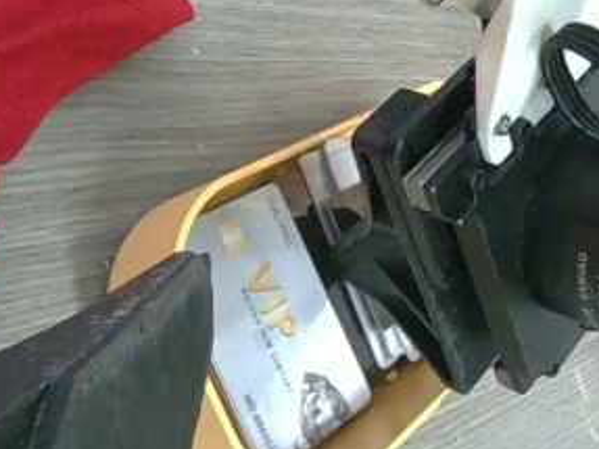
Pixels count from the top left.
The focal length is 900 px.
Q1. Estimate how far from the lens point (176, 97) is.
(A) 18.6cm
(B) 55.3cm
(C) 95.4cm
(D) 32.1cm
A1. D

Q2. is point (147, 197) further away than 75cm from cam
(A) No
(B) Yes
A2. A

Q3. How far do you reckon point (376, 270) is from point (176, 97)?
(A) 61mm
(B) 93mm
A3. B

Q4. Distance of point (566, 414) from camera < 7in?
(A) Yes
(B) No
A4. B

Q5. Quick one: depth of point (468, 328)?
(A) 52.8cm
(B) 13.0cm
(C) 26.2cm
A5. C

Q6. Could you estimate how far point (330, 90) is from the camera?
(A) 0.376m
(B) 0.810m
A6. A

